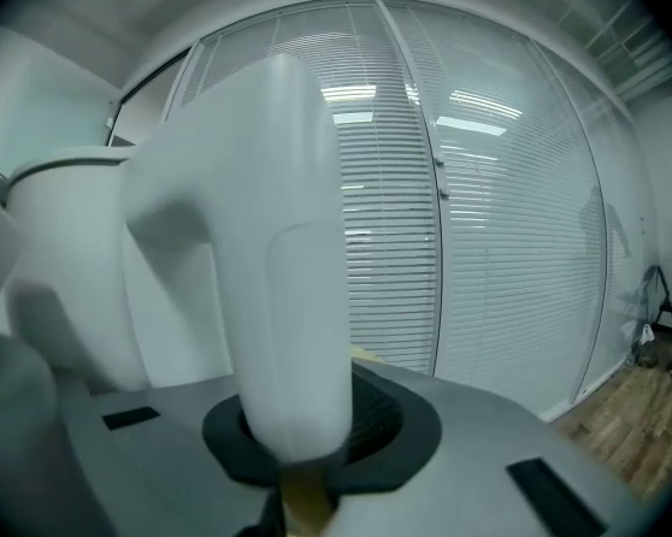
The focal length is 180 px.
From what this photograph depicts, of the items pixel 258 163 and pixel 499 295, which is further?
pixel 499 295

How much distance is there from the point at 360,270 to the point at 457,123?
22.90 inches

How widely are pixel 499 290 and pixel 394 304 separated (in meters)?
0.35

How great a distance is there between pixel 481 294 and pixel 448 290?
11.7 centimetres

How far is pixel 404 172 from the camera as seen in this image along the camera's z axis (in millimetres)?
475

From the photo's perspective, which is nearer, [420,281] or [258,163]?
[258,163]

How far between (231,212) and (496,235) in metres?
0.66

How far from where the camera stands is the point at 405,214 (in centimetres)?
48.3

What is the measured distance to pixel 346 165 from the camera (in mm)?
492

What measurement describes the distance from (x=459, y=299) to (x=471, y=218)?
237 mm

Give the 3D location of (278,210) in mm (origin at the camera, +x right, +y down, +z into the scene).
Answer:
(-21, -22, 64)

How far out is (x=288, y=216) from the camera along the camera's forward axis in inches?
2.55

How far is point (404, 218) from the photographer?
0.48 m

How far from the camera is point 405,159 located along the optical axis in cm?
47.1

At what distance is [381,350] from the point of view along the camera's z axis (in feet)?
1.67

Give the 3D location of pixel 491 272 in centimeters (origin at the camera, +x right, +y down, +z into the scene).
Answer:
(47.2, 1.3, 45.7)

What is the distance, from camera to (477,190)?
0.45m

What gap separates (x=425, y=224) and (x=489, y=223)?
0.21m

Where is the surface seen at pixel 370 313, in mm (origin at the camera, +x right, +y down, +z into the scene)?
(99, 129, 509)

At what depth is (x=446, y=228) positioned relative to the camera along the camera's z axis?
46.0 cm

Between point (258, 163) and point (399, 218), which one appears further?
point (399, 218)
